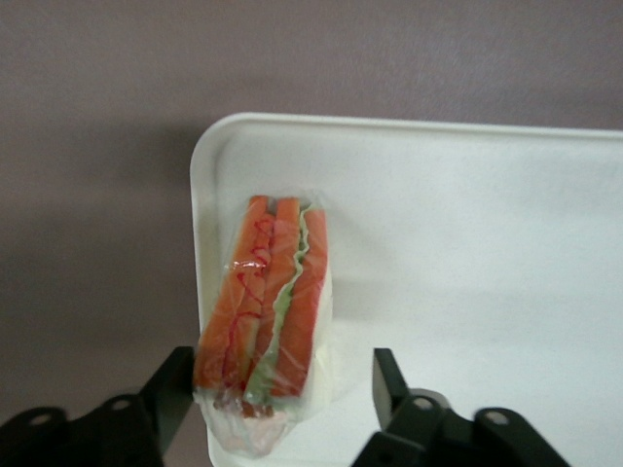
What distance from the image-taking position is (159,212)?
0.230 meters

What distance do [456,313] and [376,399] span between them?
0.120 metres

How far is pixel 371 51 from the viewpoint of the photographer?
197 millimetres

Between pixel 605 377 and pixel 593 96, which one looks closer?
pixel 593 96

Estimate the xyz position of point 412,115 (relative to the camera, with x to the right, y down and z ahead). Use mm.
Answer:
(54, -67, 206)

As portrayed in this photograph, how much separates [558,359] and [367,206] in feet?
0.539

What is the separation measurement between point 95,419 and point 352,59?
19.1 cm

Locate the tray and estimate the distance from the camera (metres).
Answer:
[467,243], 0.225 metres

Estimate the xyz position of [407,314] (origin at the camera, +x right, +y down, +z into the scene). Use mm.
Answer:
(60, 49, 241)

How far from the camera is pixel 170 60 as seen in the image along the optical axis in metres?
0.203

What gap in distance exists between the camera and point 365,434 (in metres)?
0.272

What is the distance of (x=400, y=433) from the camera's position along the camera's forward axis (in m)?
0.095

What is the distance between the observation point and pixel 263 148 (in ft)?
0.699

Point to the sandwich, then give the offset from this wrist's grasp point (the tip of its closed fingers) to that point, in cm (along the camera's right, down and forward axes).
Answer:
[268,311], offset (-0.7, -2.2, -0.8)

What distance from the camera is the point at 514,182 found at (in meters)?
0.213

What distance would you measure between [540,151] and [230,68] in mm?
176

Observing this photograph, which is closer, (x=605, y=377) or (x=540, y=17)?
(x=540, y=17)

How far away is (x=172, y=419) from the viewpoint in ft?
0.422

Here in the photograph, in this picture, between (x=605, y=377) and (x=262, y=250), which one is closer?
(x=262, y=250)
